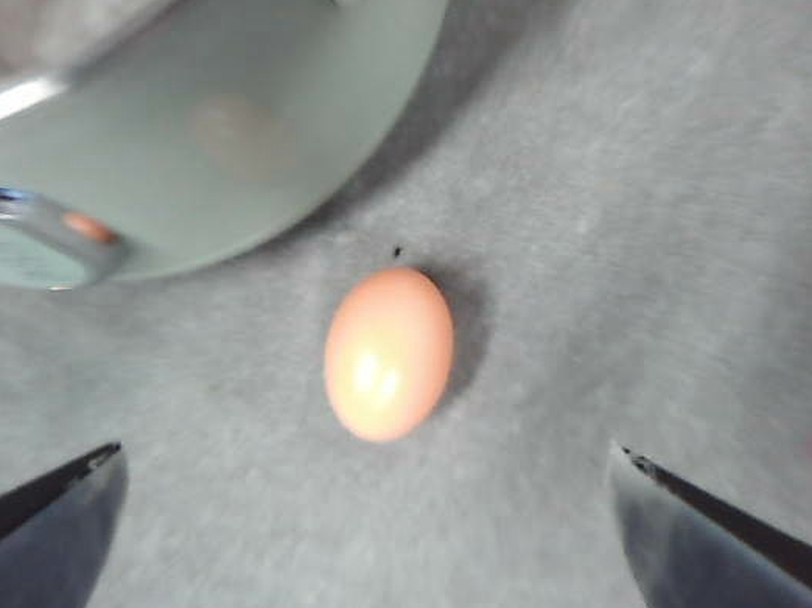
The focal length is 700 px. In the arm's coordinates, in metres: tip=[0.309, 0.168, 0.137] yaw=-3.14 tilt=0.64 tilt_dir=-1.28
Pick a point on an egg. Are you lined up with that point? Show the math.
Egg: at (389, 344)
Where the gripper would land if it went straight down: (449, 479)
Error right in the picture ≈ -0.015 m
Error up in the picture ≈ 0.041 m
Picture right, in the arm's axes = (cos(yaw), sin(yaw)) = (cos(-3.14), sin(-3.14)) = (-1.000, -0.002)
Picture up, in the arm's axes = (-sin(yaw), cos(yaw)) = (0.002, -1.000)
Move = error right × picture right + error up × picture up = -0.015 × (-1.000, -0.002) + 0.041 × (0.002, -1.000) = (0.015, -0.041) m
New position = tip + move = (0.309, 0.168) + (0.015, -0.041) = (0.324, 0.127) m
Length of the move = √(0.015² + (-0.041)²) = 0.044 m
Lined up (within 0.02 m)? 0.044 ≥ 0.02, so no
